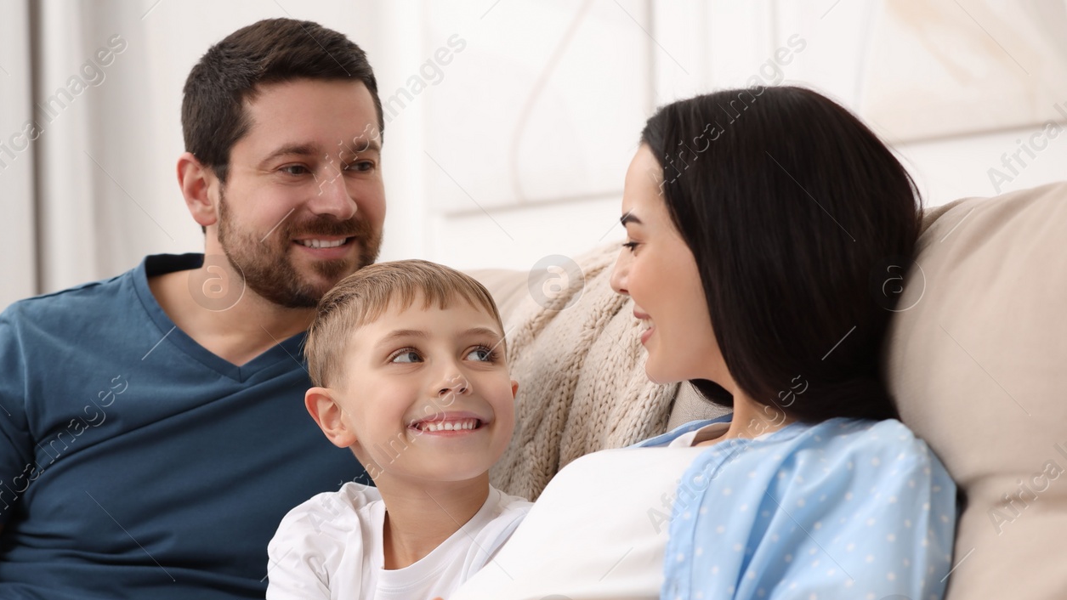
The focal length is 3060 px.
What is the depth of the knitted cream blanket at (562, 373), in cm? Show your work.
Edges: (484, 271), (529, 500)
Physical size ≈ 16.1 cm
Apparent size = √((529 - 484)² + (500 - 271)²) = 233 px
Depth = focal length · physical size / apparent size = 3060 · 16.1 / 233 = 211.4 cm
